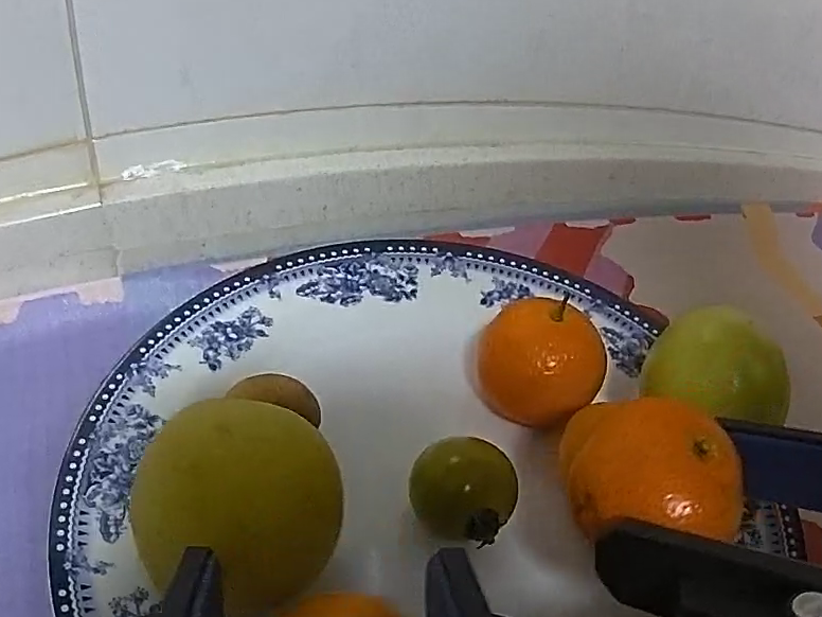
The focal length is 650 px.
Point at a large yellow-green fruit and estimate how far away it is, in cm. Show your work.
Location: (234, 476)
Opposite edges: (136, 469), (336, 537)
Apparent size = √((336 − 136)² + (537 − 469)²) = 211 px
Actual size ≈ 4.6 cm
Depth = focal length × actual size / apparent size = 650 × 4.6 / 211 = 14.2 cm
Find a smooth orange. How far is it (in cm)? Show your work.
Location: (540, 347)
Opposite edges: (542, 298), (542, 426)
Apparent size = 426 − 298 = 128 px
Actual size ≈ 3.8 cm
Depth = focal length × actual size / apparent size = 650 × 3.8 / 128 = 19.3 cm
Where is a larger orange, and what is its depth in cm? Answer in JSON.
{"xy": [658, 462], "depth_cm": 12.2}
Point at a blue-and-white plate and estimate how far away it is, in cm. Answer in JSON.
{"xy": [375, 323], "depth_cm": 22.4}
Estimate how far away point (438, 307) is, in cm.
22.9
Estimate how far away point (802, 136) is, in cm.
28.1
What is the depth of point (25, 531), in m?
0.170
